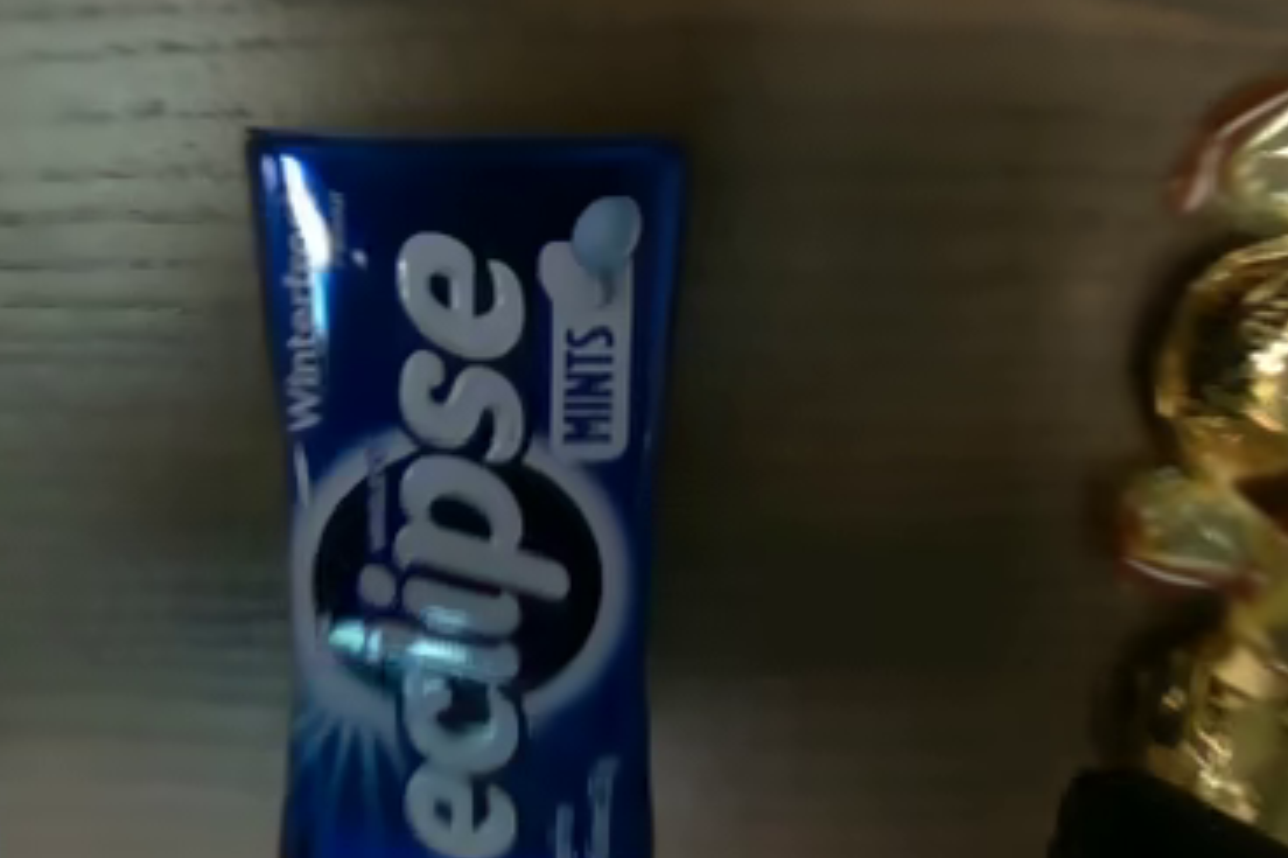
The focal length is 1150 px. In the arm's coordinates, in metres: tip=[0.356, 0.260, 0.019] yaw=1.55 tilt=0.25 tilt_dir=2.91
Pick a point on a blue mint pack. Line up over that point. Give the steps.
Blue mint pack: pixel (467, 527)
Where the gripper would land: (533, 732)
Gap right in the image ≈ -0.006 m
Gap up in the image ≈ 0.020 m
Image right, in the arm's axes = (cos(yaw), sin(yaw)) = (cos(1.55), sin(1.55)) = (0.021, 1.000)
Image up, in the arm's axes = (-sin(yaw), cos(yaw)) = (-1.000, 0.021)
Move = gap right × image right + gap up × image up = -0.006 × (0.021, 1.000) + 0.020 × (-1.000, 0.021) = (-0.020, -0.006) m
Target = tip + move = (0.356, 0.260) + (-0.020, -0.006) = (0.336, 0.254) m
Length of the move = √((-0.020)² + (-0.006)²) = 0.021 m
Lined up before the move (within 0.02 m)? 0.021 ≥ 0.02, so no
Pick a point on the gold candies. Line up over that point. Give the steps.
Gold candies: pixel (1268, 344)
Where the gripper would land: (533, 732)
Gap right in the image ≈ 0.075 m
Gap up in the image ≈ 0.035 m
Image right, in the arm's axes = (cos(yaw), sin(yaw)) = (cos(1.55), sin(1.55)) = (0.021, 1.000)
Image up, in the arm's axes = (-sin(yaw), cos(yaw)) = (-1.000, 0.021)
Move = gap right × image right + gap up × image up = 0.075 × (0.021, 1.000) + 0.035 × (-1.000, 0.021) = (-0.033, 0.076) m
Target = tip + move = (0.356, 0.260) + (-0.033, 0.076) = (0.323, 0.336) m
Length of the move = √((-0.033)² + 0.076²) = 0.083 m
Lined up before the move (within 0.02 m)? 0.083 ≥ 0.02, so no
